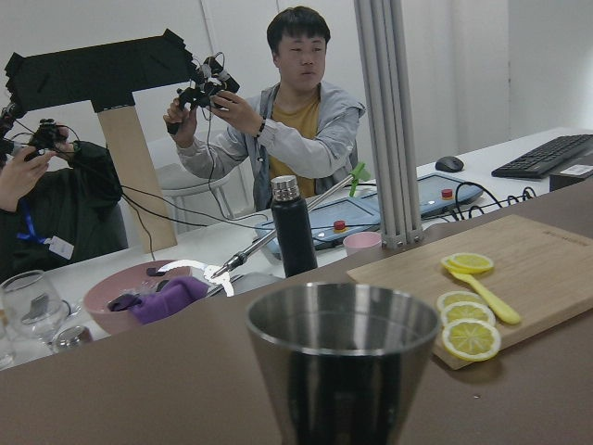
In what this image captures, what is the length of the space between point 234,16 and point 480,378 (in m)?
2.339

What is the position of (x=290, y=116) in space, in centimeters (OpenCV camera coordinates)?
(-2.2, -36.3, 144.1)

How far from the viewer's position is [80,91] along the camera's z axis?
1.039 meters

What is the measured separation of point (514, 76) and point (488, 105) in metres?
0.196

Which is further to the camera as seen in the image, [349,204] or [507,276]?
[349,204]

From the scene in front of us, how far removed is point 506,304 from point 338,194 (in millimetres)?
858

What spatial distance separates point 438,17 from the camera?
2.464 meters

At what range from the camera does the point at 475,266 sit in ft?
1.883

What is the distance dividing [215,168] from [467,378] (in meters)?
1.240

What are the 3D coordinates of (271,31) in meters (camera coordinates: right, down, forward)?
(-0.082, -0.609, 1.354)

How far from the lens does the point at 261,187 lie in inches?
63.43

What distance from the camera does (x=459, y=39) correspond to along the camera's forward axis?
2.410m

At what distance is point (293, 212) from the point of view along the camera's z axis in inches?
31.88

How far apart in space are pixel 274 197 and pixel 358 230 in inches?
11.32

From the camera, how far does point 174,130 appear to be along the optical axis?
1282 millimetres

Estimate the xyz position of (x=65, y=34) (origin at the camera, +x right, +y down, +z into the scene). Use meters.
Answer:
(-1.113, -0.914, 2.061)

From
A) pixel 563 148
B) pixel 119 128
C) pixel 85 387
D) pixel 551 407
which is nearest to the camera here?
pixel 551 407

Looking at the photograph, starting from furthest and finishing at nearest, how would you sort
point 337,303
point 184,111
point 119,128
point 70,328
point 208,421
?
point 184,111
point 119,128
point 70,328
point 208,421
point 337,303

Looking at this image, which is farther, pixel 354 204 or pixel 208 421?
pixel 354 204

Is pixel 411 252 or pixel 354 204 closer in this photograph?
pixel 411 252

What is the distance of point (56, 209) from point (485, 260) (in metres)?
1.241

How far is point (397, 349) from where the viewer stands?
0.183 metres

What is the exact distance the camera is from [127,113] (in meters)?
1.089
